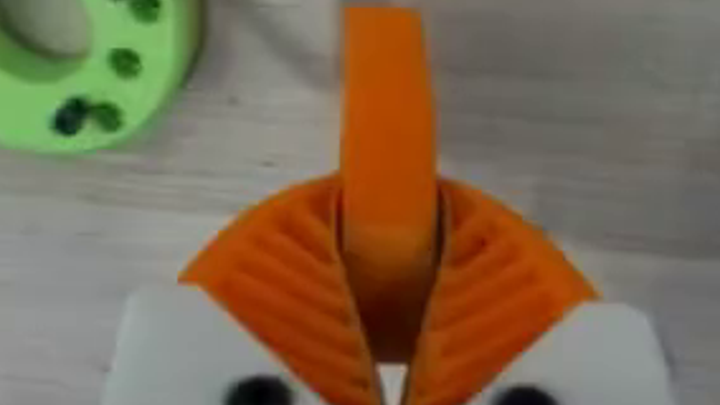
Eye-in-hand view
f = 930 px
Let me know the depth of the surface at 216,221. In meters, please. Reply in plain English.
Looks like 0.315 m.
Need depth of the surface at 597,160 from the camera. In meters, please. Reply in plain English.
The surface at 597,160 sits about 0.291 m away.
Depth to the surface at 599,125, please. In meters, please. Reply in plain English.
Looks like 0.284 m.
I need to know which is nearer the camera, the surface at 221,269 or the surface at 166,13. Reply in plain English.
That would be the surface at 221,269.
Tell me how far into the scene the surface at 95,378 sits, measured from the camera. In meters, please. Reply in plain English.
The depth is 0.359 m.
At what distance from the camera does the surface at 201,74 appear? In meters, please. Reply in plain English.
The camera is 0.286 m from the surface at 201,74.
